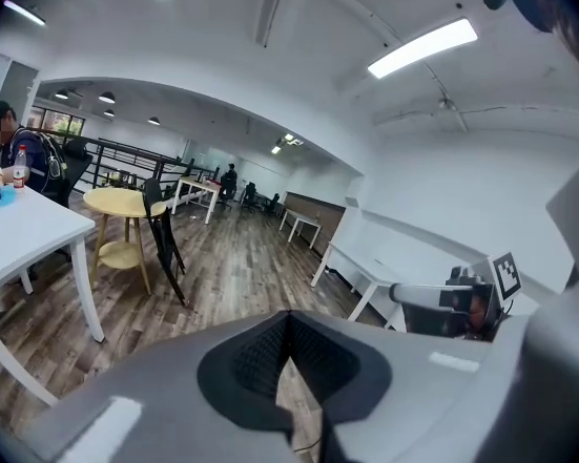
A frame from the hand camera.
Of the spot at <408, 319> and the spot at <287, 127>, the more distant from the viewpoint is the spot at <287, 127>.
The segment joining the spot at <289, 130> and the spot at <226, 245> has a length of 2.18 metres.
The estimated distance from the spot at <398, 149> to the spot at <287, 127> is 2.11 metres.
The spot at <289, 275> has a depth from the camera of 2.44 metres.
